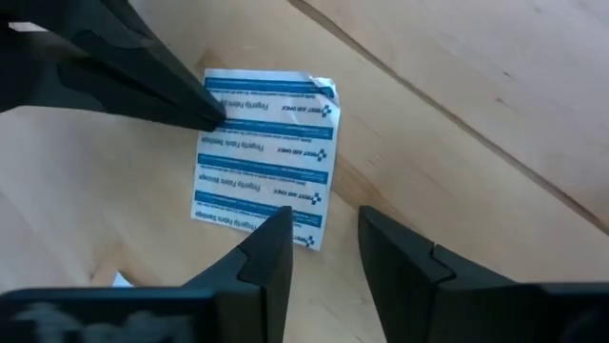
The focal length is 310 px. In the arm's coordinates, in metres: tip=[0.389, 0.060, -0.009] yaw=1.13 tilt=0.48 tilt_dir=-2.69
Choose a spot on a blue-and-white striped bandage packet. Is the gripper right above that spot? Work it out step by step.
Blue-and-white striped bandage packet: at (267, 155)
Spot straight below the gripper: (335, 223)
Offset right in the image ≈ -0.027 m
Offset up in the image ≈ 0.024 m
Image right, in the arm's axes = (cos(yaw), sin(yaw)) = (cos(1.13), sin(1.13)) = (0.427, 0.904)
Image up, in the arm's axes = (-sin(yaw), cos(yaw)) = (-0.904, 0.427)
Move = offset right × image right + offset up × image up = -0.027 × (0.427, 0.904) + 0.024 × (-0.904, 0.427) = (-0.033, -0.014) m
Goal = tip + move = (0.389, 0.060) + (-0.033, -0.014) = (0.356, 0.046) m
Length of the move = √((-0.033)² + (-0.014)²) = 0.036 m
Lined up (within 0.02 m)? 0.036 ≥ 0.02, so no
